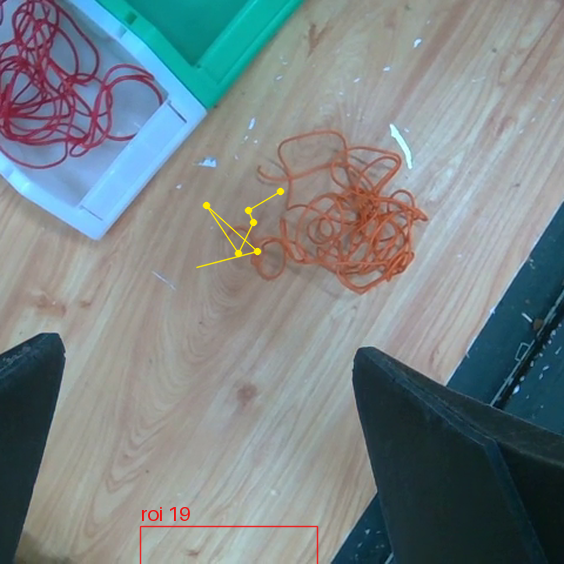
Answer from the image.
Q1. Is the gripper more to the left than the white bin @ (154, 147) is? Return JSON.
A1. {"estimate": false}

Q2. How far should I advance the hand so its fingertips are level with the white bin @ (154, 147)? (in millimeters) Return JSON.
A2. {"estimate_mm": 212}

